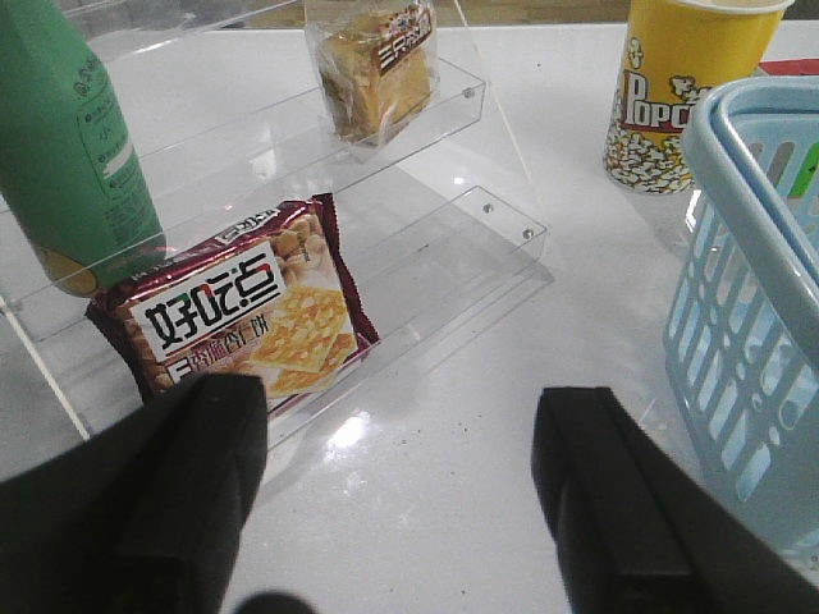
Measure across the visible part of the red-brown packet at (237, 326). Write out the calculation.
Physical size ~ 13.6 cm
Opposite edges: (135, 378), (348, 271)
Size in pixels = sqrt((348 - 135)**2 + (378 - 271)**2) = 238 px
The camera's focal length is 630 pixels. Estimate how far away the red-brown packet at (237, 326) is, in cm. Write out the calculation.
Distance = focal length * physical size / size in pixels = 630 * 13.6 / 238 = 36.0 cm
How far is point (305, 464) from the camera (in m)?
0.388
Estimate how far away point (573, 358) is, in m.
0.446
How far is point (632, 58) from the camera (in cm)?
51.4
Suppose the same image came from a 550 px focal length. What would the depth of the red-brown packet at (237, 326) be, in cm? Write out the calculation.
Distance = focal length * physical size / size in pixels = 550 * 13.6 / 238 = 31.4 cm
